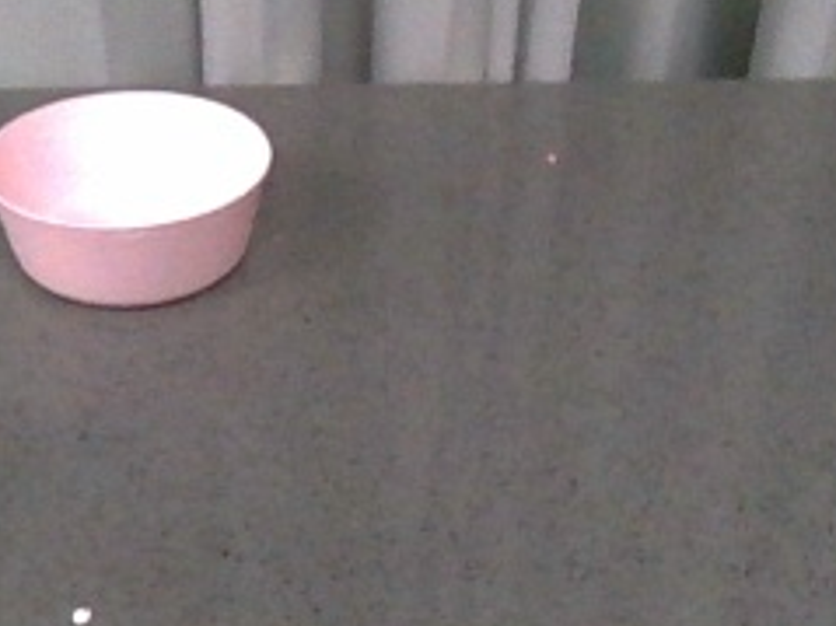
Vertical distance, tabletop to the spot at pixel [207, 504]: 0 centimeters
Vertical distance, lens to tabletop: 31 centimeters
